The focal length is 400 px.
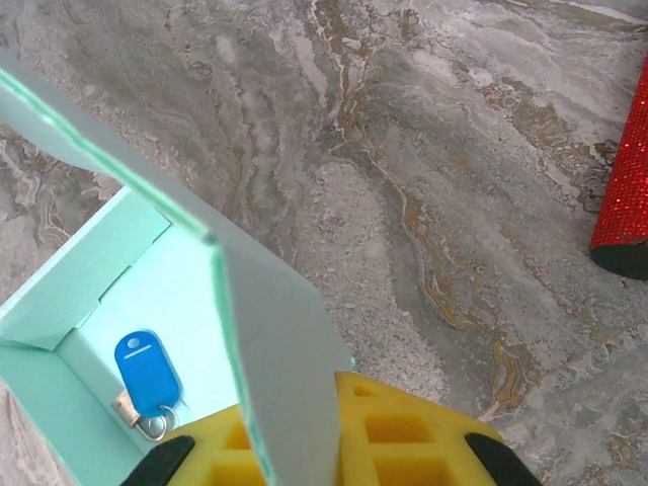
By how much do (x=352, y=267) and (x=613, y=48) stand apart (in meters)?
0.21

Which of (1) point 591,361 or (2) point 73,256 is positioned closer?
(1) point 591,361

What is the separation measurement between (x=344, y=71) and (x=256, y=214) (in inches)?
4.72

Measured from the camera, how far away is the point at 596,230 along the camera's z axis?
0.19 metres

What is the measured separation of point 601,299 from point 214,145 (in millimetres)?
244

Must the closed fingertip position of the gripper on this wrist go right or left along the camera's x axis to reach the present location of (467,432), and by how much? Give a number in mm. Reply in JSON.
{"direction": "right", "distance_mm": 22}

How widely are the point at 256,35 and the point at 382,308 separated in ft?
0.75

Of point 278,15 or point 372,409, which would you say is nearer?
point 372,409

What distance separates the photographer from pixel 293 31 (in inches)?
11.68

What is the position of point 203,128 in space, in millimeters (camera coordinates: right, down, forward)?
(-86, -81, 276)

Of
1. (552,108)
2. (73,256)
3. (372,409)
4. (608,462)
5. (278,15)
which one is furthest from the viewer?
(278,15)

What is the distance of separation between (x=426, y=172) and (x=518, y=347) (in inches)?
4.25

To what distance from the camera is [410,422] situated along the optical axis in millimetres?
71

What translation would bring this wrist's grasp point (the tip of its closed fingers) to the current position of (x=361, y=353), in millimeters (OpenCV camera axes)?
(18, 21, 109)

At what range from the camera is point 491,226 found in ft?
0.71

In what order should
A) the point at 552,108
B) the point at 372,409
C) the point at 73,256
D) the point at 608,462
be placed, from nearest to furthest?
the point at 372,409 < the point at 608,462 < the point at 73,256 < the point at 552,108

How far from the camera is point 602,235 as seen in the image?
179 mm

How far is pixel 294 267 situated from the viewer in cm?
22.6

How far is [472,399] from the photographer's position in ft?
0.61

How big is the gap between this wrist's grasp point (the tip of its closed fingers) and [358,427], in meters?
0.03

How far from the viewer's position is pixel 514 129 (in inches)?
9.28

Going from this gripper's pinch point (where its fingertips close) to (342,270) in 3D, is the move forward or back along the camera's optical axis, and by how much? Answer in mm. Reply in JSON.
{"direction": "forward", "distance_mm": 128}

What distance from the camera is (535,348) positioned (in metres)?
0.19

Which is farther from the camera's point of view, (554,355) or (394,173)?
(394,173)

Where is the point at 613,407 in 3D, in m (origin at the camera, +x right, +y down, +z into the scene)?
(0.129, 0.074, 0.176)

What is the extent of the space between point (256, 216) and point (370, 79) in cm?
12.2

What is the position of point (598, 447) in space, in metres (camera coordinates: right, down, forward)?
(0.120, 0.089, 0.171)
